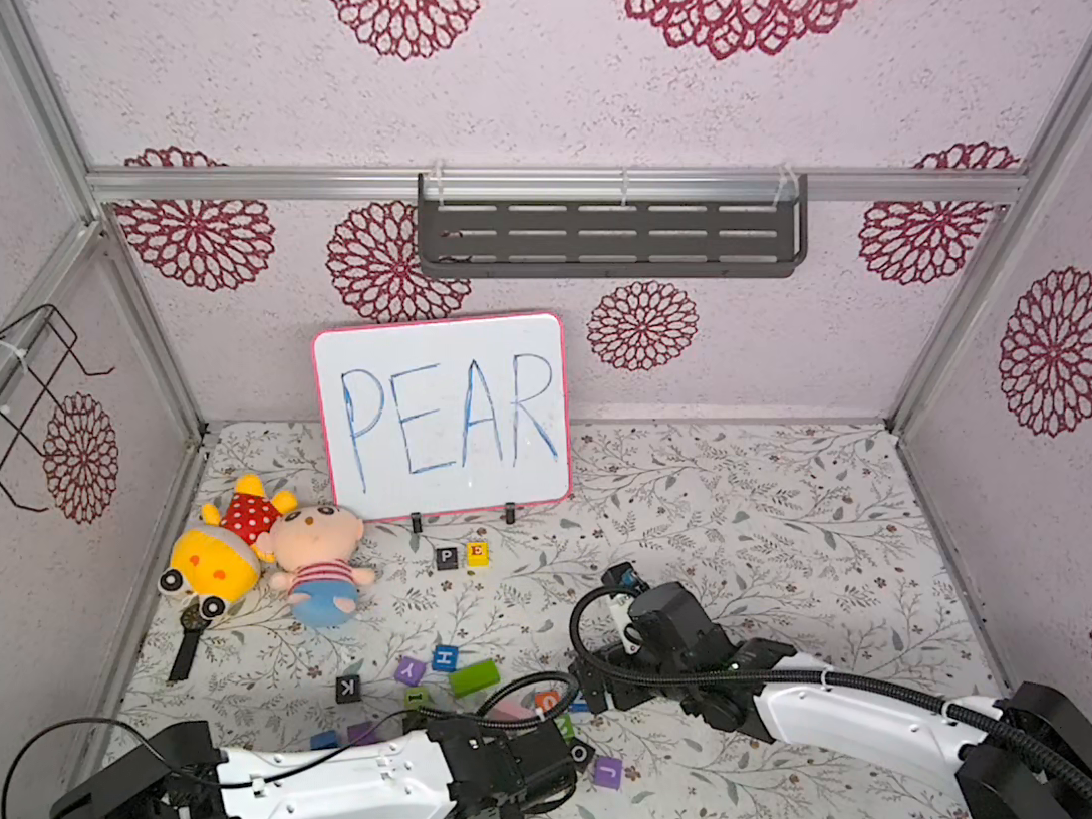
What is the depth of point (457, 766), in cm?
57.8
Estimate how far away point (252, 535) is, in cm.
102.2
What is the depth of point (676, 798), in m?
0.861
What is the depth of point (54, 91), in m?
0.862
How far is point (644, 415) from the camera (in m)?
1.277
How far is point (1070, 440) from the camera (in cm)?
92.0
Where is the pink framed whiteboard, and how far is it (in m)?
(447, 415), 1.062 m
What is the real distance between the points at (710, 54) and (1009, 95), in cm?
36.7
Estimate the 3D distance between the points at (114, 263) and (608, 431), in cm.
75.9
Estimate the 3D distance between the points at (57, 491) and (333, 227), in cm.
48.8
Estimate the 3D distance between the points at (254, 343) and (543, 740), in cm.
79.9
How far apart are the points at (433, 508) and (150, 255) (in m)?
0.528
